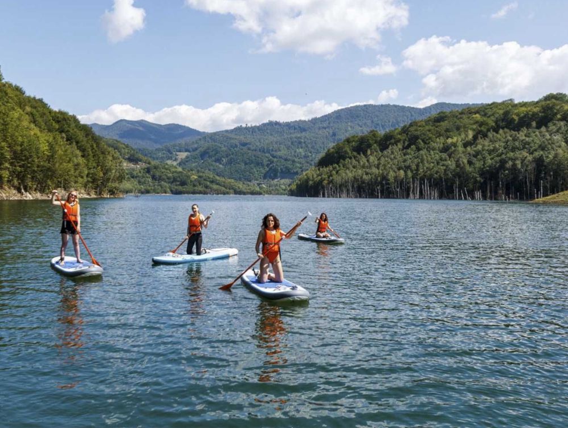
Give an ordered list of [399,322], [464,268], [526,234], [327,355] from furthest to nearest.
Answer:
[526,234]
[464,268]
[399,322]
[327,355]

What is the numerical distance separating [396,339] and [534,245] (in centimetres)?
2955

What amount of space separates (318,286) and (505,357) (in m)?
10.2

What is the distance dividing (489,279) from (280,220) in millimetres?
48254

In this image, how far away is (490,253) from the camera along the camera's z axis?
3328cm

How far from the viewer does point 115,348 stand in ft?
41.9

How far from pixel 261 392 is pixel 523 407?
5742 mm

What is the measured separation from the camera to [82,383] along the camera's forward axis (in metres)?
10.5

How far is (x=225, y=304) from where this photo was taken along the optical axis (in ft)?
59.6

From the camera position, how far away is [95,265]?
74.1 feet

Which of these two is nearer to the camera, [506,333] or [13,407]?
[13,407]

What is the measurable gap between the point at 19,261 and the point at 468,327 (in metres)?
24.8

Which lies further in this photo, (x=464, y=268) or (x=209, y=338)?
(x=464, y=268)

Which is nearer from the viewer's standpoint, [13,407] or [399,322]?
[13,407]

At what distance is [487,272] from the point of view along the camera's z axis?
25.7 metres

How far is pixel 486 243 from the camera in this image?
39.5 meters

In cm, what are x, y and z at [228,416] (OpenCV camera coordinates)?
(-114, 418, 925)

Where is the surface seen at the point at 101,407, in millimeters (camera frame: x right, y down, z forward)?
(-3826, 4067, 9429)

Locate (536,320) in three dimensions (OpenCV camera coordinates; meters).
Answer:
(9.17, 3.84, 16.28)

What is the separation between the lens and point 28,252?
30.0 meters

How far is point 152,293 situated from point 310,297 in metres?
6.90

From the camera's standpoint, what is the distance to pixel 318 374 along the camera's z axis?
11374mm

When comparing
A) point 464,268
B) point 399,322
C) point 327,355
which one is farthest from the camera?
point 464,268
